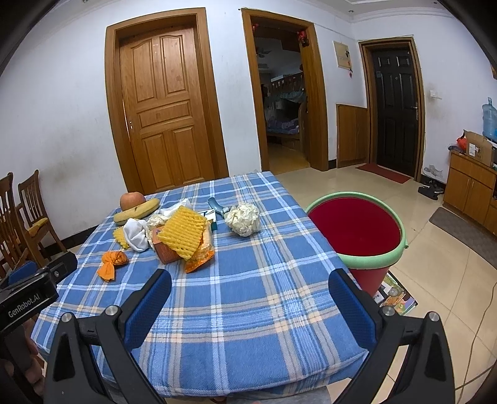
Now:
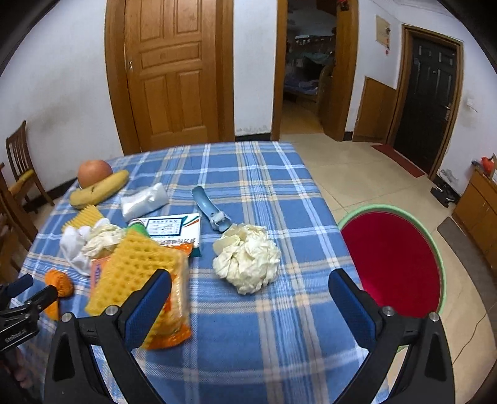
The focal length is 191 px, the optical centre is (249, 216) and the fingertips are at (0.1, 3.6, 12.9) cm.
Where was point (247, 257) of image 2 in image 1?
[241, 212]
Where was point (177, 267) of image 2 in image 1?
[206, 226]
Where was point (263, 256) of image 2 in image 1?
[249, 210]
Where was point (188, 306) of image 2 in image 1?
[212, 246]
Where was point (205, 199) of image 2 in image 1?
[216, 204]
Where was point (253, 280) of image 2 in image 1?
[246, 222]
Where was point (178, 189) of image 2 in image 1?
[197, 204]
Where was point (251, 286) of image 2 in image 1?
[246, 226]
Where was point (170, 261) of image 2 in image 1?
[202, 220]
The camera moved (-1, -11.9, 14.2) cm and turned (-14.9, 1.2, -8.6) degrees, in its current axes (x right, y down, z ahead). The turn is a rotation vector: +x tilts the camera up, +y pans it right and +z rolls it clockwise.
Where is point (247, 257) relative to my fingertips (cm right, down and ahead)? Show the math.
Match in image 1: (241, 212)
Lens distortion: small
Corrected for the turn = (241, 212) rotated by (14.9, -1.2, 8.6) degrees = (241, 159)
Parallax in y = 159 - 257 = -98 px
Pixels from centre = 159 - 216 = -57 px
Depth = (focal length · move down - pixels from centre · move ahead) / parallax = (191 · (-11.9) - (-57) · 14.2) / (-98) = (-2272.9 - (-809.4)) / (-98) = -1463.5 / (-98) = 14.9 cm
Right of the camera = (x - centre x) · depth / focal length = (247 - 249) · 14.9 / 191 = -0.2 cm
Down from the camera = (y - centre y) · depth / focal length = (257 - 216) · 14.9 / 191 = 3.2 cm
From the fingertips = (right, down, depth) - fingertips = (-0.2, 3.2, 14.9) - (0.1, 3.6, 12.9) = (-0.3, -0.4, 2.0) cm
Would the fingertips close on that exact spot? no
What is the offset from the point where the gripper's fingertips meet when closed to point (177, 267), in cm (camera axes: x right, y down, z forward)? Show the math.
Match in image 1: (206, 226)
Lens distortion: small
Corrected for the turn = (206, 226) rotated by (14.9, -1.2, 8.6) degrees = (203, 169)
Parallax in y = 169 - 267 = -98 px
Pixels from centre = 169 - 216 = -47 px
Depth = (focal length · move down - pixels from centre · move ahead) / parallax = (191 · (-11.9) - (-47) · 14.2) / (-98) = (-2272.9 - (-667.4)) / (-98) = -1605.5 / (-98) = 16.4 cm
Right of the camera ≈ -6.6 cm
Down from the camera ≈ 4.7 cm
From the fingertips = (right, down, depth) - fingertips = (-6.6, 4.7, 16.4) - (0.1, 3.6, 12.9) = (-6.7, 1.1, 3.5) cm
Would the fingertips close on that exact spot? no
